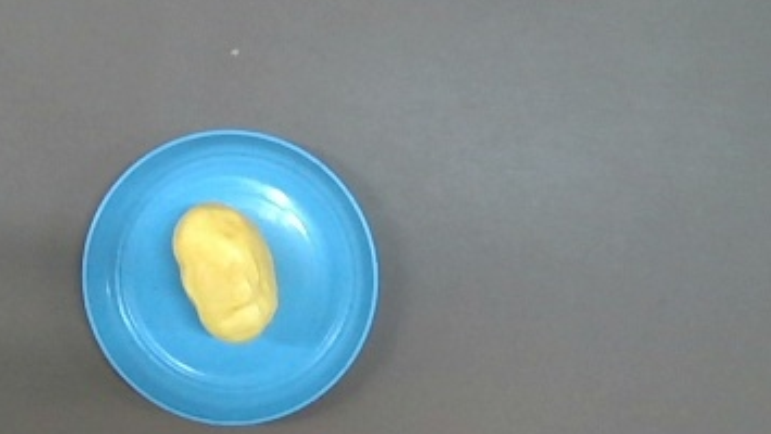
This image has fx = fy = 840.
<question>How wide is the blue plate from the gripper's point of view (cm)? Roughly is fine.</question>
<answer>20</answer>
